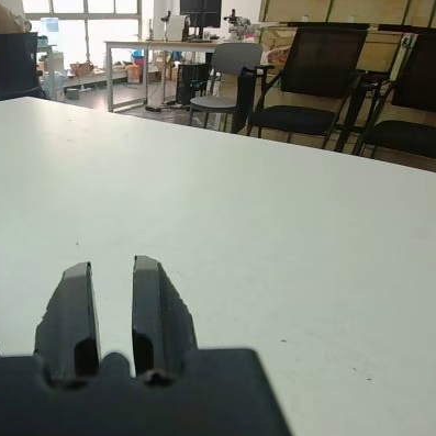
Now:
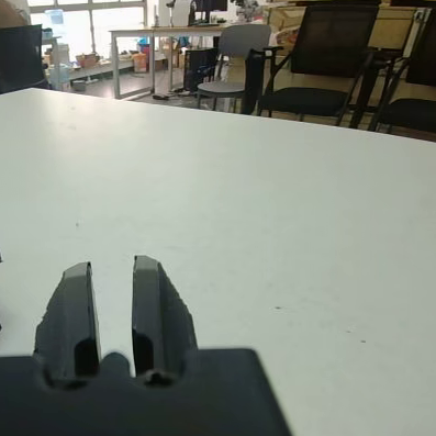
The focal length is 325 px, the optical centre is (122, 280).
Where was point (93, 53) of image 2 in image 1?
[88, 62]
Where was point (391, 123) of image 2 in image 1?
[376, 144]
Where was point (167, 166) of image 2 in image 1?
[166, 185]
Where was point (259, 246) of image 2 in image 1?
[261, 273]
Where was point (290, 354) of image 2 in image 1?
[298, 391]
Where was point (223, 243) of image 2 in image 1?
[225, 269]
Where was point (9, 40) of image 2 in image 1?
[4, 46]
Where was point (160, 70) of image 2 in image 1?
[153, 82]
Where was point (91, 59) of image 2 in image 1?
[85, 68]
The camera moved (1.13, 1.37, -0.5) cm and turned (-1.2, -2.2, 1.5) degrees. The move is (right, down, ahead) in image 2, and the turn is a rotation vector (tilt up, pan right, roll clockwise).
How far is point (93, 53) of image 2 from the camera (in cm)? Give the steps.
Same point in image 1: (88, 62)
Lens distortion: small
Corrected for the turn = (88, 62) rotated by (1.2, 2.2, -1.5) degrees = (94, 54)
Disparity in x = 94 − 93 = 1 px, too small to triangulate
Estimated depth ≈ 388.4 cm
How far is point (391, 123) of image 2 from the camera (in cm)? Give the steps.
Same point in image 1: (376, 144)
Lens distortion: too large to triangulate
Estimated depth ≈ 162.4 cm
